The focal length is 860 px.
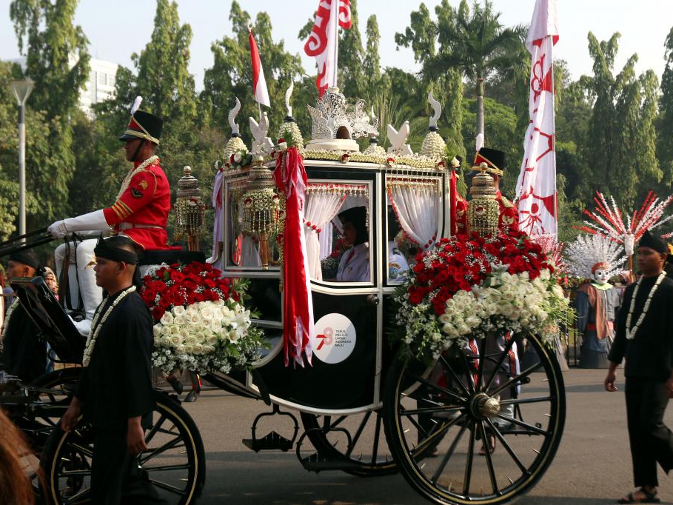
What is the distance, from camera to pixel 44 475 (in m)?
4.41

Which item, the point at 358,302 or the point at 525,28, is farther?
the point at 525,28

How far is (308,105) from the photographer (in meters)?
6.49

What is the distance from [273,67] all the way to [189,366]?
29.8 meters

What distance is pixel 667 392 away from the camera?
585 cm

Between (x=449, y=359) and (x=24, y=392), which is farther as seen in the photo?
(x=449, y=359)

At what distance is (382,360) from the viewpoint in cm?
605

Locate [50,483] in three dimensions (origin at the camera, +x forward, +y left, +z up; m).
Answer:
(4.68, 1.56, -1.26)

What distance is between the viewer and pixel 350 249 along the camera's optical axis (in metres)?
6.87

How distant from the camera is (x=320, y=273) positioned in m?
5.98

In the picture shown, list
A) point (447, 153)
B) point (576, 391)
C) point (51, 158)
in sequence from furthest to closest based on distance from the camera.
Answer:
point (51, 158) > point (576, 391) > point (447, 153)

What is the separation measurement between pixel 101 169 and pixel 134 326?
1300 inches

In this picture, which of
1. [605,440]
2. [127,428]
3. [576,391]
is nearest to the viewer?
[127,428]

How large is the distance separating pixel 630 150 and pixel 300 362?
1359 inches

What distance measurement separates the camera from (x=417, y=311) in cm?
566

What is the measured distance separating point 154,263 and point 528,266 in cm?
249

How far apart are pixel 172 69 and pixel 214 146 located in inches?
149

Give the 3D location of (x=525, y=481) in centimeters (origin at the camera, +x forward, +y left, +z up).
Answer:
(566, -123, -149)

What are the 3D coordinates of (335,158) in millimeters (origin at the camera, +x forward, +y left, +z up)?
(5938, 10, 644)

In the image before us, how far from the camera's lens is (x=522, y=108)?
1383 inches

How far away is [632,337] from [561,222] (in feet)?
82.5

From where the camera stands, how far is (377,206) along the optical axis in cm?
603

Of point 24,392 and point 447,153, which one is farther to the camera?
point 447,153
